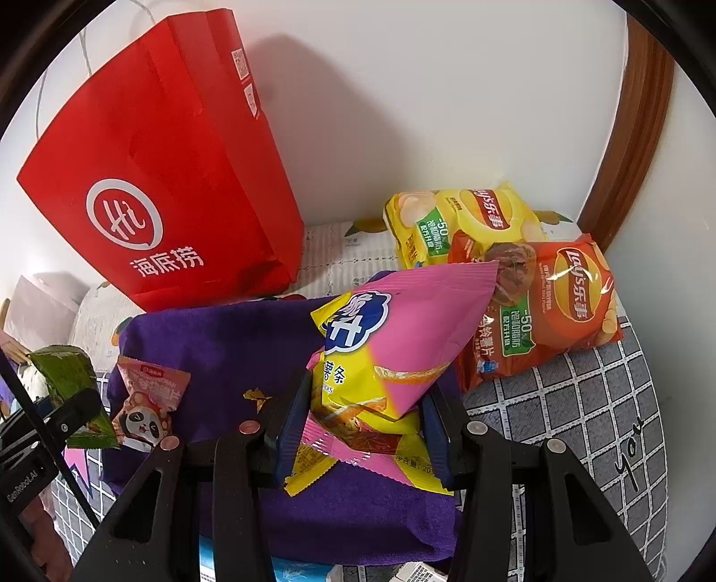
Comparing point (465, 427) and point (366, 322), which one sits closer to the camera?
point (465, 427)

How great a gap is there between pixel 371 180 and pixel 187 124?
22.4cm

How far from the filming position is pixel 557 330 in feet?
0.61

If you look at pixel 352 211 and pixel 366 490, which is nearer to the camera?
pixel 366 490

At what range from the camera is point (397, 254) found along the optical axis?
0.921 feet

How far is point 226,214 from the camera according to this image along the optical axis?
177mm

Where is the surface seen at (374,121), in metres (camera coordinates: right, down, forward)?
(0.011, -0.188, 0.237)

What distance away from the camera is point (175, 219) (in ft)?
0.55

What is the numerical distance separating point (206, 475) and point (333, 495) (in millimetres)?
151

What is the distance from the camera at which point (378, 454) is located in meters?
0.10

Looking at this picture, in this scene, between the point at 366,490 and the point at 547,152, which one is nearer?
the point at 366,490

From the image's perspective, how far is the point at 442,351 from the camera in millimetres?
90

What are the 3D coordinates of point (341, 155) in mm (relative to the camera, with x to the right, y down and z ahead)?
(-24, -163, 269)

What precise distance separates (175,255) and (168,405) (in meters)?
0.14

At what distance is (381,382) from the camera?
90 millimetres

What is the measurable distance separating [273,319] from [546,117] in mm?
388

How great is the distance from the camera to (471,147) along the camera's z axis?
26.7 cm

